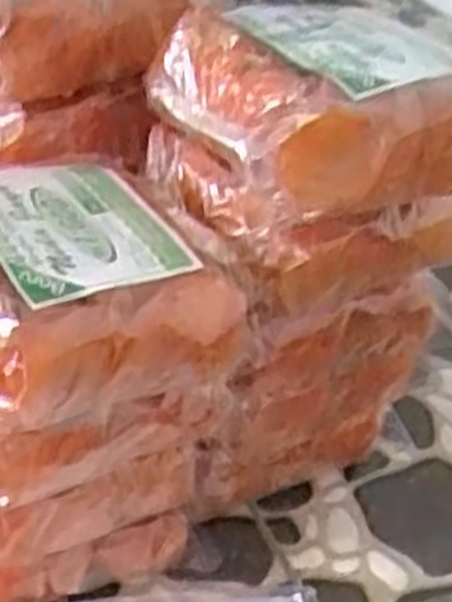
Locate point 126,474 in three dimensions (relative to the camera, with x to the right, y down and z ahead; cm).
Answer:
(-5.2, 9.0, 52.0)

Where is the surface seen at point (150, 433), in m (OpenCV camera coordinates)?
(-0.037, 0.065, 0.489)

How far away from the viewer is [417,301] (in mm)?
567

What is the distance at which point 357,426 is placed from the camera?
64.3 cm

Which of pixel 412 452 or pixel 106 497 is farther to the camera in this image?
pixel 412 452

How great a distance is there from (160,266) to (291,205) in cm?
6.5

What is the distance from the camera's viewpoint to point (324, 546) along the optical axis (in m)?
0.64

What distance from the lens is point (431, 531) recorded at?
658mm

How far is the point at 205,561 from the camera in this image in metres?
0.59

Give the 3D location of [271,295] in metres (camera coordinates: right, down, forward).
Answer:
(0.021, -0.003, 0.497)

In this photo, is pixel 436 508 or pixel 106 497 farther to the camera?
pixel 436 508

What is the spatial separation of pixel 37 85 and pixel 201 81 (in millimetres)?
89

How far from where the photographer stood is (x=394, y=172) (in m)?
0.46

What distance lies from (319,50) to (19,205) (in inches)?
6.00

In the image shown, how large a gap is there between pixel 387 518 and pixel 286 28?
327 millimetres

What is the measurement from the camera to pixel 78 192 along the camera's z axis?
477 millimetres

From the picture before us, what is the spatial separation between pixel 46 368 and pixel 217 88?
0.16 m

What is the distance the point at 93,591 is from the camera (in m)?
0.56

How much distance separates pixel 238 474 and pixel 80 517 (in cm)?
12.4

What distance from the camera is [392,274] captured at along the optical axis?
54.0 centimetres
